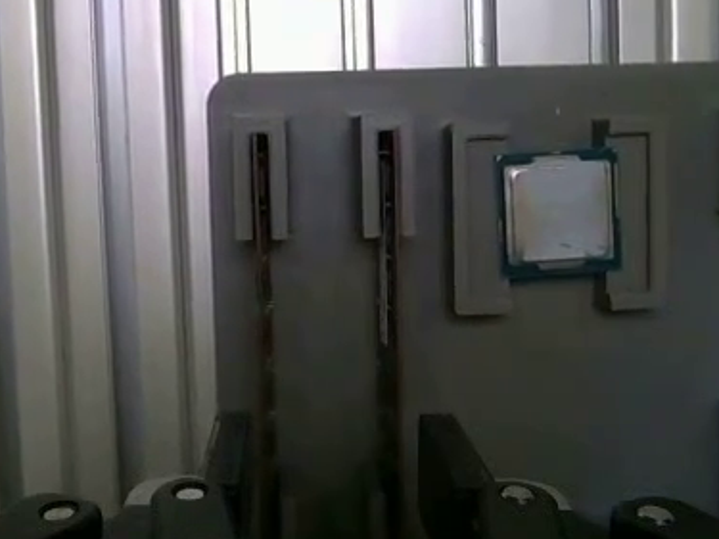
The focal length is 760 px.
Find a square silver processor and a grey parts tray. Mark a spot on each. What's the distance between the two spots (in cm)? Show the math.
Square silver processor: pixel (556, 194), depth: about 22.5 cm
Grey parts tray: pixel (585, 384), depth: about 24.0 cm
Offset across the image: about 6.2 cm
Depth offset = 24.0 - 22.5 = 1.5 cm
Total distance = sqrt(offset across the image^2 + depth offset^2) = sqrt(6.2^2 + 1.5^2) = 6.4 cm
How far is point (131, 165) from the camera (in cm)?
24.3
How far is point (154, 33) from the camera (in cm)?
24.1
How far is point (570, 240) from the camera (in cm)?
22.6
